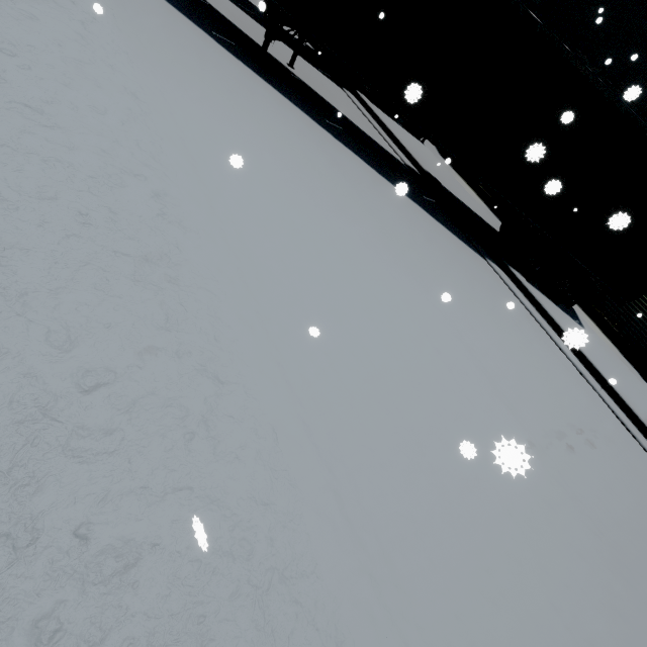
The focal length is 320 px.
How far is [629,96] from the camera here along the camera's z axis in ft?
13.4

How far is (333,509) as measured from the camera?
2670mm

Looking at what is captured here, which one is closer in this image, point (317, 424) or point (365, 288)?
point (317, 424)

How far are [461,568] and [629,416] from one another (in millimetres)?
7553

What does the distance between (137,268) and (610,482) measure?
772 centimetres

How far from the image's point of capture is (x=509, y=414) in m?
5.03

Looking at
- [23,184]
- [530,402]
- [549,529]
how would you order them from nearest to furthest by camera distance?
[23,184]
[549,529]
[530,402]

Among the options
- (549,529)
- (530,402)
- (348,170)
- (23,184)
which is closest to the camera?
(23,184)

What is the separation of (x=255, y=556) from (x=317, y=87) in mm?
13119

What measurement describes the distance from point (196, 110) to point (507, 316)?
766 cm

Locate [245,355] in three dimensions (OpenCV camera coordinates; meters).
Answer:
(-0.75, 0.31, 3.12)

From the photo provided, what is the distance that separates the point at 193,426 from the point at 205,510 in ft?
1.86

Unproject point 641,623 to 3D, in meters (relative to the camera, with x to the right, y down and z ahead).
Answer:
(3.78, 3.56, 3.85)

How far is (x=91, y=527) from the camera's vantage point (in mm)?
1781

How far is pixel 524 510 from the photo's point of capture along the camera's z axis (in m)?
3.92

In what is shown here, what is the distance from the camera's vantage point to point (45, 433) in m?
1.91

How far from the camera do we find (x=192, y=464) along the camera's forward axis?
2.23 m

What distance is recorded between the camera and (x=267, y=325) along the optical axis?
3492 mm

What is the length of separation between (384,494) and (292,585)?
1155 mm

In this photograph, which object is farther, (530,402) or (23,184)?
(530,402)

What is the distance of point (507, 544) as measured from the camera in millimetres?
3465

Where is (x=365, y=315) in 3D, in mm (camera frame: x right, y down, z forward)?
(592, -107, 4566)

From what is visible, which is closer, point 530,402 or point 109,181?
point 109,181
